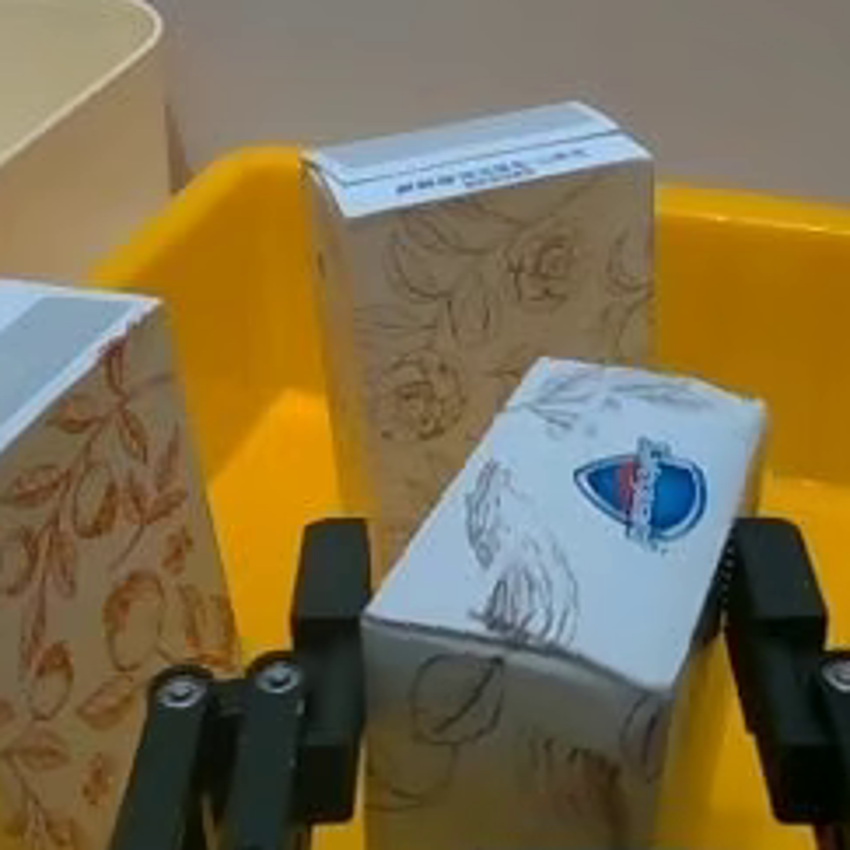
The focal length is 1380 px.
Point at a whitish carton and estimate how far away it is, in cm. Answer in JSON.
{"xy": [540, 624], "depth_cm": 15.0}
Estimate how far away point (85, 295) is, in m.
0.216
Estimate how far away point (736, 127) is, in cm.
39.1
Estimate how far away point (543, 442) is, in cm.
17.1
